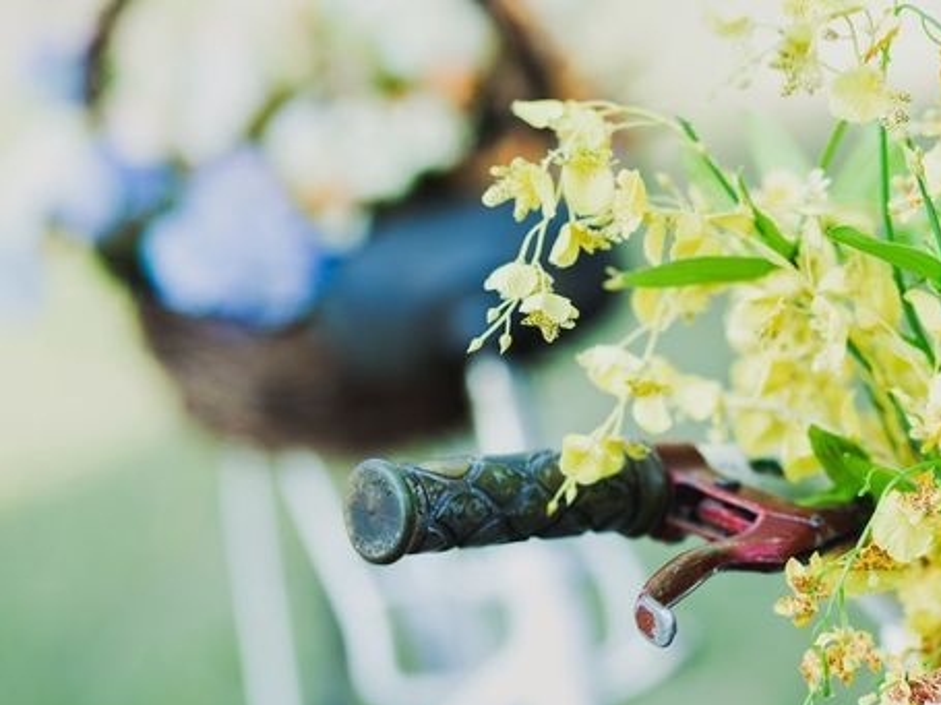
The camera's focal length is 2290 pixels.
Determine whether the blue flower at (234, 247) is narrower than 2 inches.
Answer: no
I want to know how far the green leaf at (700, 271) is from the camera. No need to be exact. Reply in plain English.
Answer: The range from the camera to the green leaf at (700, 271) is 29 inches.
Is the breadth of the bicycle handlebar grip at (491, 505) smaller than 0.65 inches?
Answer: no
